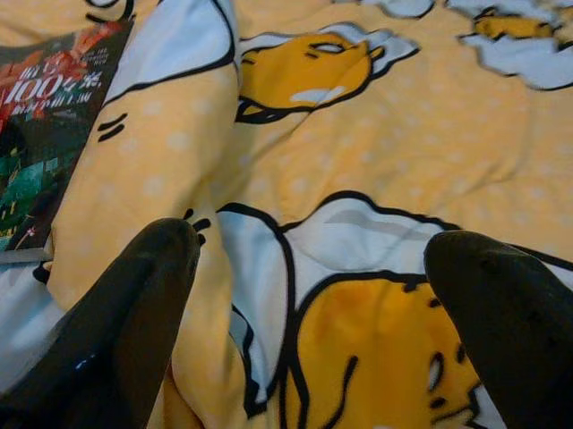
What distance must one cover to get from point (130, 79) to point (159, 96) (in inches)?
1.16

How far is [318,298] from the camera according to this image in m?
0.192

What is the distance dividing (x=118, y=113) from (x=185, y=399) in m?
0.147

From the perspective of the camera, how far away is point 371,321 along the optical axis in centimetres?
19.2

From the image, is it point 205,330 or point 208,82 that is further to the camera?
point 208,82

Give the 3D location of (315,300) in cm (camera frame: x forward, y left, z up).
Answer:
(19.1, -1.6, -4.8)

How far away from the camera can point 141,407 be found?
6.8 cm

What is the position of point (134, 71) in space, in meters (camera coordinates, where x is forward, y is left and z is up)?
(0.210, 0.088, 0.081)

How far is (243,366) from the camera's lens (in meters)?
0.166

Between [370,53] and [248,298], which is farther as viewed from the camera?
[370,53]

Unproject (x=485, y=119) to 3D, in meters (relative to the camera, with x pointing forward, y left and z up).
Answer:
(0.284, -0.158, 0.072)

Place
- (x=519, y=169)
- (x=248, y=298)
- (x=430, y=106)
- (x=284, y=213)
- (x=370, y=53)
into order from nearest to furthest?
1. (x=248, y=298)
2. (x=284, y=213)
3. (x=519, y=169)
4. (x=430, y=106)
5. (x=370, y=53)

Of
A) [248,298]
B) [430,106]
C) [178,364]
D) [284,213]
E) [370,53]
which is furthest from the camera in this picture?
[370,53]

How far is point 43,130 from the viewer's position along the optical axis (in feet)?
0.744

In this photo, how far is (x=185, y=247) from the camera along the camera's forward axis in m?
0.092

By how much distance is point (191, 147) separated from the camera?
7.08 inches

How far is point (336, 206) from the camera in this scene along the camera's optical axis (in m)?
0.220

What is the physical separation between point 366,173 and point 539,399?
18.3 cm

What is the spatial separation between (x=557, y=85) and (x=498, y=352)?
0.342 metres

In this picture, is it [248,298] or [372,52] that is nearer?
[248,298]

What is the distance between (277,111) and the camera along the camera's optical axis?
0.267 m

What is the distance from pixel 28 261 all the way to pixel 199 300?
3.76 inches

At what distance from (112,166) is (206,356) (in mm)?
100
